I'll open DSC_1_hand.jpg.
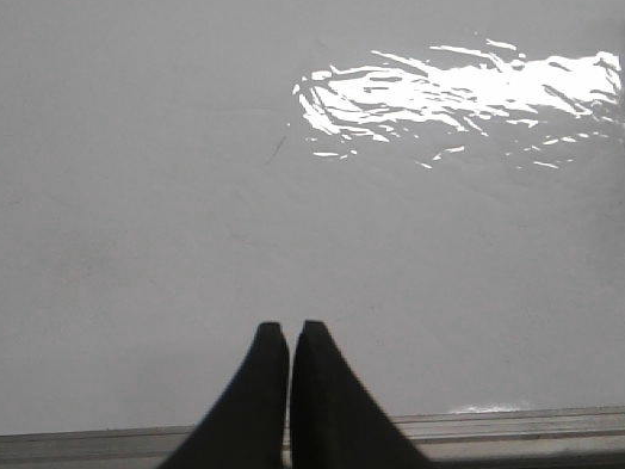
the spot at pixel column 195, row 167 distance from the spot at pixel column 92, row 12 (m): 0.104
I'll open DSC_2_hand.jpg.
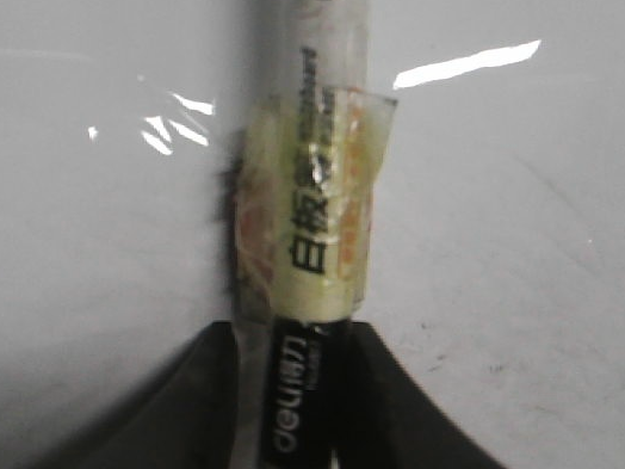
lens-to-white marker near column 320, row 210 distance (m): 0.099
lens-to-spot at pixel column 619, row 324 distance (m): 0.179
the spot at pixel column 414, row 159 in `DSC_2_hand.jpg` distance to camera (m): 0.136
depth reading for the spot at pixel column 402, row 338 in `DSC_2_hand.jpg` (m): 0.147
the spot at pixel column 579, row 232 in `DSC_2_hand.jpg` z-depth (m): 0.163
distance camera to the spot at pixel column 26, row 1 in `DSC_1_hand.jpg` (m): 0.300
